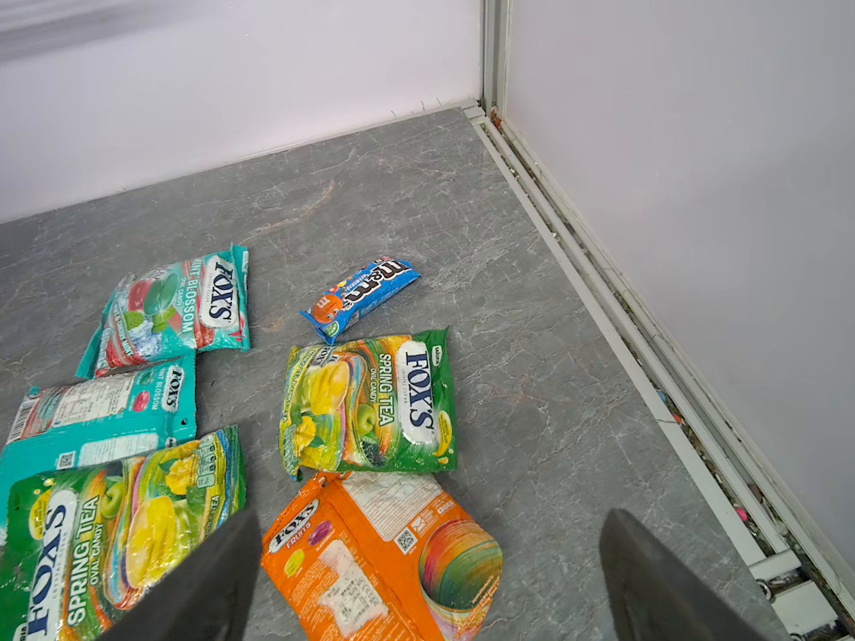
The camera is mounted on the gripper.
Prompt: If both were the same real size, which would look bigger in the photo: the small blue packet at column 365, row 291 or the orange packet at column 381, row 561?
Response: the orange packet

Prompt: Scanning the image from left to right, would you reach the small blue packet at column 365, row 291 before or after the gripper?
Response: before

